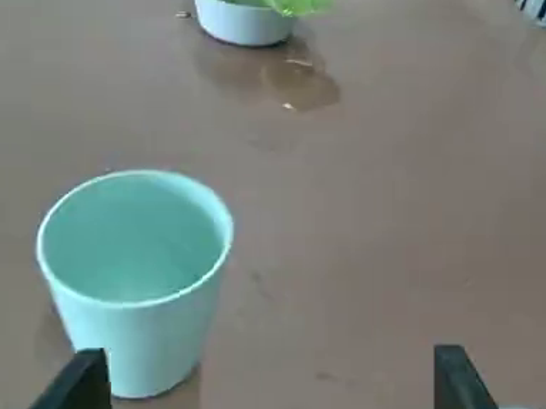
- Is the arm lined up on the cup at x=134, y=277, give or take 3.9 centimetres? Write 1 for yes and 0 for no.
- 0
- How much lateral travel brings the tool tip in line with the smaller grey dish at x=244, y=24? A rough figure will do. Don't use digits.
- left: five centimetres
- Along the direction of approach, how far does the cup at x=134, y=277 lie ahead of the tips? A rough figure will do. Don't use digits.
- twelve centimetres
